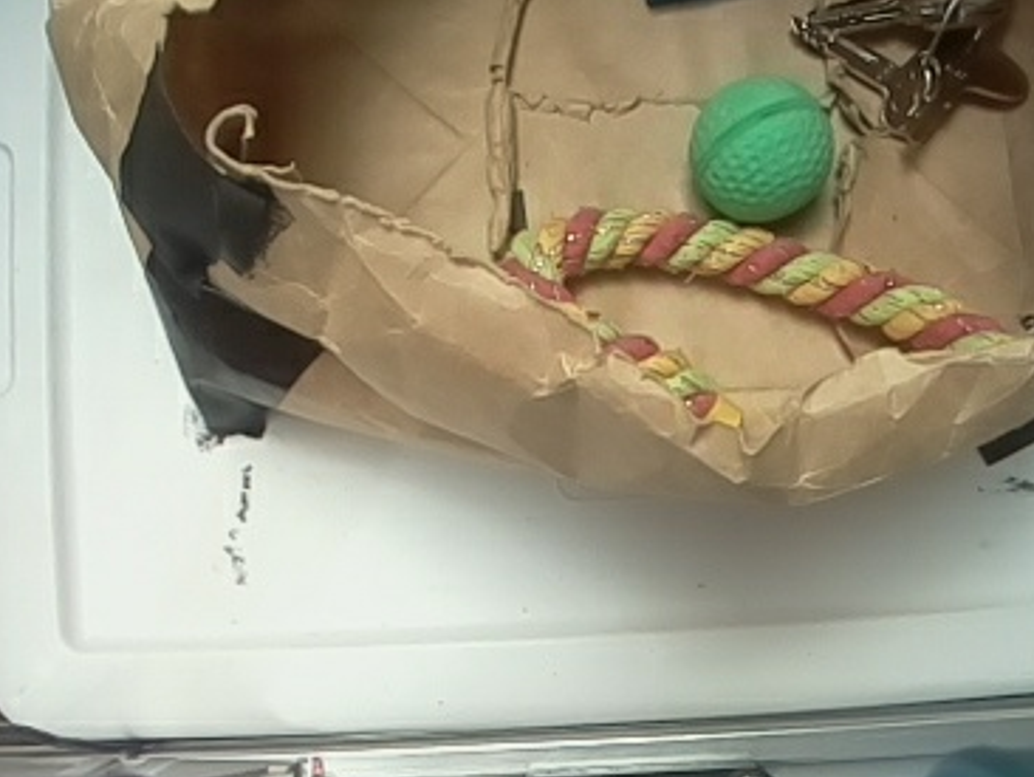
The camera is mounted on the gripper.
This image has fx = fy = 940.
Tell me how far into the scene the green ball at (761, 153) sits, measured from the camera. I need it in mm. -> 255 mm.
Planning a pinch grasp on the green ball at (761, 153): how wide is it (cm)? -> 3.9 cm.
